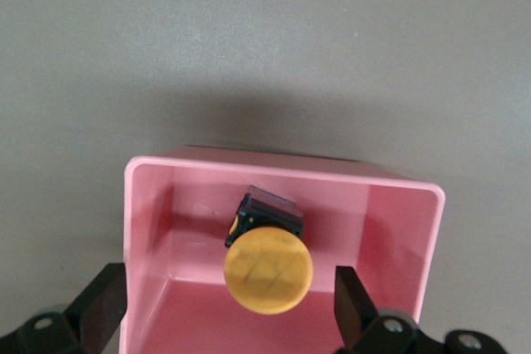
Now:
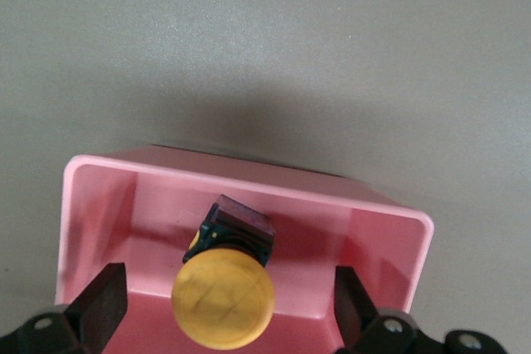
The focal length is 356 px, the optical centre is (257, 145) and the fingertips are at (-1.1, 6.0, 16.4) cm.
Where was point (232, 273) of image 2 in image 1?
[275, 247]
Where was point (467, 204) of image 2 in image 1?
[473, 177]
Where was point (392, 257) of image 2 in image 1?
[409, 228]
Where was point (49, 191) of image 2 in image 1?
[95, 194]
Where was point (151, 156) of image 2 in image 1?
[192, 154]
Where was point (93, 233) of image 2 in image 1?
[146, 227]
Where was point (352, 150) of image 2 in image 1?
[365, 137]
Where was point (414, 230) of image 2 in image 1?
[428, 201]
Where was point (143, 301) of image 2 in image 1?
[188, 287]
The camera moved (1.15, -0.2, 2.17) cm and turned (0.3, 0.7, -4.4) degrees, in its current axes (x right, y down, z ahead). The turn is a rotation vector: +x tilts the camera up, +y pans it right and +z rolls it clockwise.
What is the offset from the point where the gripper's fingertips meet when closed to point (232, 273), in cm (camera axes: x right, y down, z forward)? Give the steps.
In image 1: (275, 247)
Lens distortion: small
Without the rotation = (275, 247) rotated by (-0.3, -0.7, 4.4) degrees = (263, 250)
Disparity in x = 263 - 232 = 31 px
Pixels from centre = 263 - 257 = 6 px
Depth = (focal length * move right - pixels from centre * move ahead) / disparity = (356 * 1.15 - 6 * 2.17) / 31 = (409.4 - 13.02) / 31 = 396.38 / 31 = 12.8 cm
Right of the camera = (x - centre x) * depth / focal length = (232 - 257) * 12.8 / 356 = -0.9 cm
Down from the camera = (y - centre y) * depth / focal length = (273 - 145) * 12.8 / 356 = 4.6 cm
From the fingertips = (right, down, depth) - fingertips = (-0.9, 4.6, 12.8) - (-1.1, 6.0, 16.4) = (0.2, -1.4, -3.6) cm
Is that point where the fingertips would close? maybe
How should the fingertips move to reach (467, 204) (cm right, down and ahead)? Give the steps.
In image 1: (473, 177)
Lens distortion: small
Without the rotation = (473, 177) rotated by (-0.3, -0.7, 4.4) degrees = (464, 195)
Disparity in y = 195 - 204 = -9 px, too small to triangulate
Depth by eye ≈ 21.5 cm
Right of the camera = (x - centre x) * depth / focal length = (467 - 257) * 21.5 / 356 = 12.7 cm
Down from the camera = (y - centre y) * depth / focal length = (204 - 145) * 21.5 / 356 = 3.6 cm
From the fingertips = (right, down, depth) - fingertips = (12.7, 3.6, 21.5) - (-1.1, 6.0, 16.4) = (13.8, -2.4, 5.1) cm
Is that point where the fingertips would close? no
